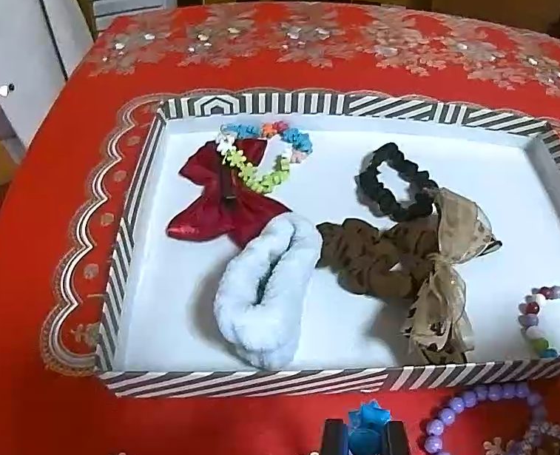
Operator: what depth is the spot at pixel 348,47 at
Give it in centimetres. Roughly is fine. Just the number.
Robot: 48
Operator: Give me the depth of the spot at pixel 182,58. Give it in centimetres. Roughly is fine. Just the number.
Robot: 47
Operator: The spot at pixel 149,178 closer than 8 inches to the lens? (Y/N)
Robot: N
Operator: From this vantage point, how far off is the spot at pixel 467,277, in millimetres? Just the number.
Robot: 276
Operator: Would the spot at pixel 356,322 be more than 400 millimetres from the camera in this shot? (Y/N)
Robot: N
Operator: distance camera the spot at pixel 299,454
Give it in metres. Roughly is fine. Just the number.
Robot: 0.21
